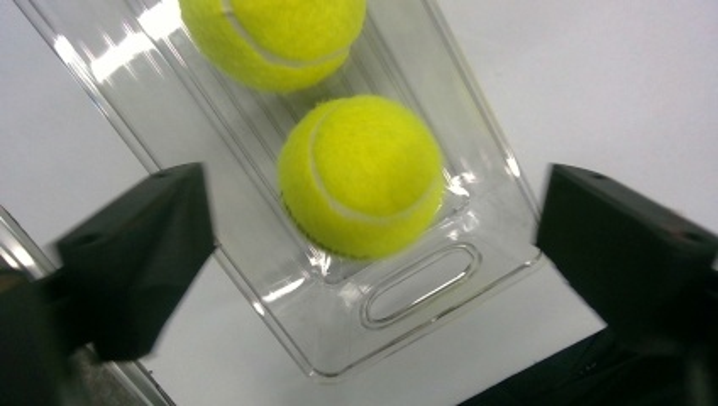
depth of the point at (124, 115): 0.18 meters.
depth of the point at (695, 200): 0.20 meters.
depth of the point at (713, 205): 0.21 meters.
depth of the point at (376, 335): 0.21 meters.
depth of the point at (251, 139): 0.18 meters.
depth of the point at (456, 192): 0.20 meters.
